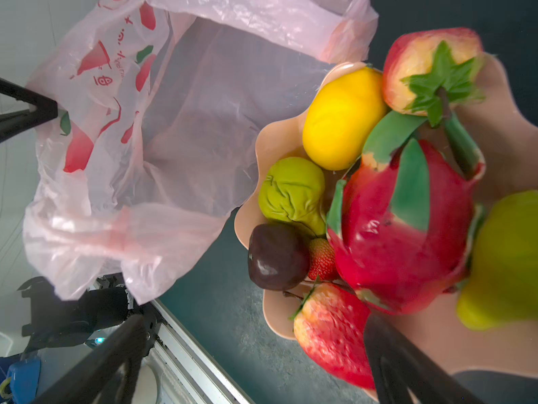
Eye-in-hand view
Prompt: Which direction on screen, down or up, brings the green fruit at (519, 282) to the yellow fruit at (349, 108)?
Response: up

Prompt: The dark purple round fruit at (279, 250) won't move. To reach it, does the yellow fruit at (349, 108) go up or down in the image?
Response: down

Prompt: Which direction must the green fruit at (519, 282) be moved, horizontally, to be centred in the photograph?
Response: left

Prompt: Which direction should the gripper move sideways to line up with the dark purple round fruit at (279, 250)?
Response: right

